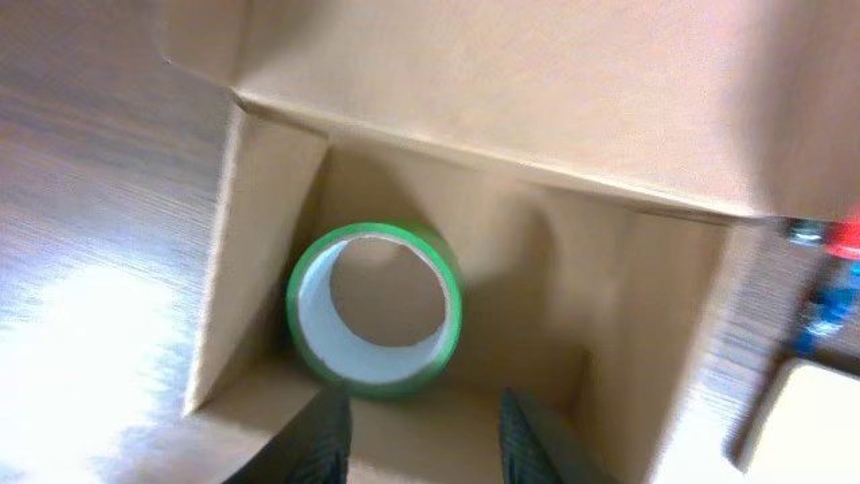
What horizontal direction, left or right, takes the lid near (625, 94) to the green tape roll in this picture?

left

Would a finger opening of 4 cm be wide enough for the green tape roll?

no

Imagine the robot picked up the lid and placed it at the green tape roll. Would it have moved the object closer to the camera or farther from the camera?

farther

